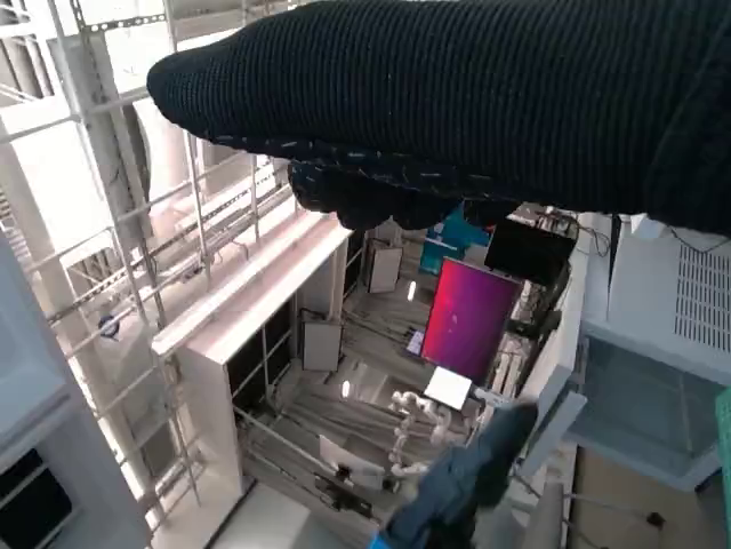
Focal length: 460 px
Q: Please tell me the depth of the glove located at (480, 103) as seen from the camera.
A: 2.7 inches
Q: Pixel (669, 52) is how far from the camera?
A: 2.2 inches
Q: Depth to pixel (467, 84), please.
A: 2.7 inches
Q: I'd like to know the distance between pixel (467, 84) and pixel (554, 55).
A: 0.5 inches
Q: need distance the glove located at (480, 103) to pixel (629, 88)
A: 0.8 inches
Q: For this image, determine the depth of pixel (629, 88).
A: 2.4 inches
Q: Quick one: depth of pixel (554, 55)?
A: 2.5 inches
